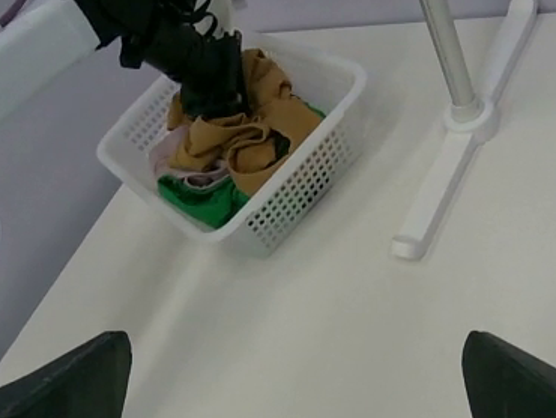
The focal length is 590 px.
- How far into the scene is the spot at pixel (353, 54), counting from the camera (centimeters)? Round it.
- Maybe 86 cm.
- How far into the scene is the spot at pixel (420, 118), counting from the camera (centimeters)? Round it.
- Maybe 71 cm.
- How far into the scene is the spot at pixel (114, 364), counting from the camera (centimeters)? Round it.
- Maybe 14 cm.
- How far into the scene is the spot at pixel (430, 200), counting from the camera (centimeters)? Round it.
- Maybe 60 cm.
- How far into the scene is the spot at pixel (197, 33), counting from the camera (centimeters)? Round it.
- Maybe 64 cm.
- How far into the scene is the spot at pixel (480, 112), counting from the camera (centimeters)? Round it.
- Maybe 63 cm.
